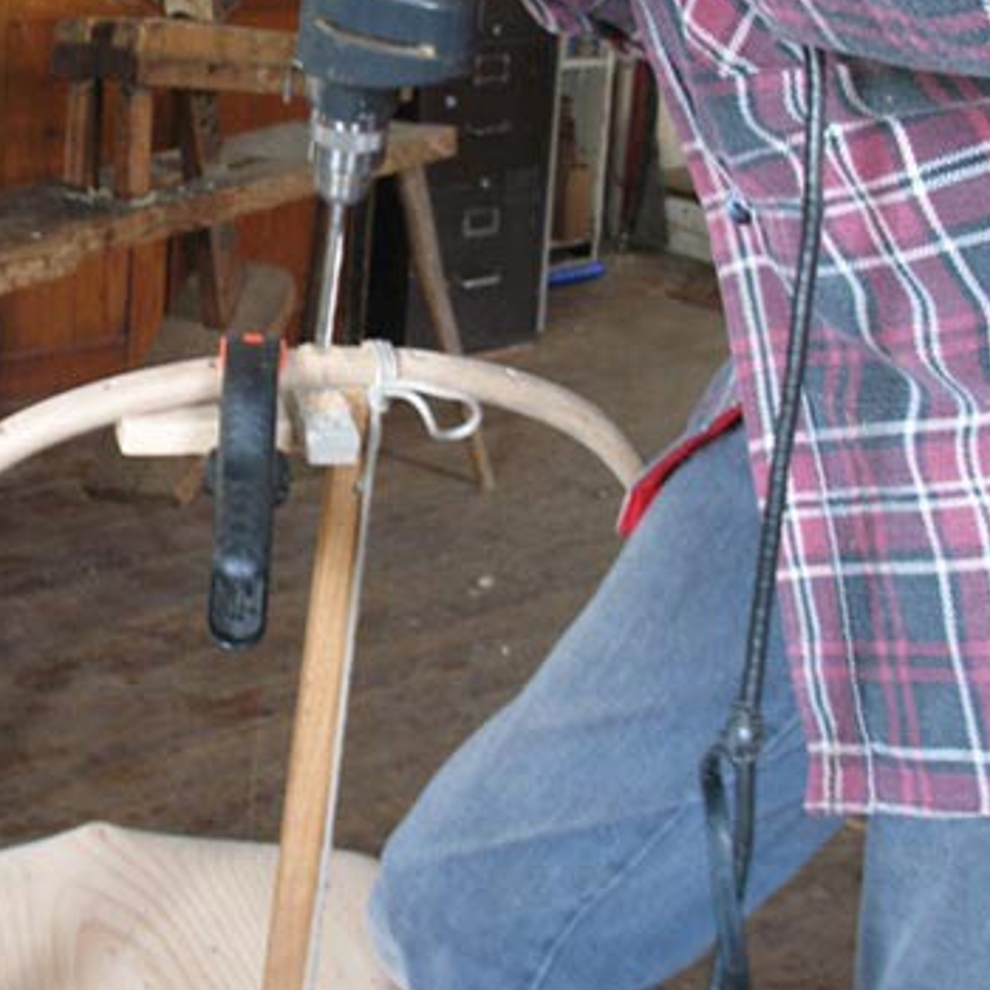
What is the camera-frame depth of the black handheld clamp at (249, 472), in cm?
109.3
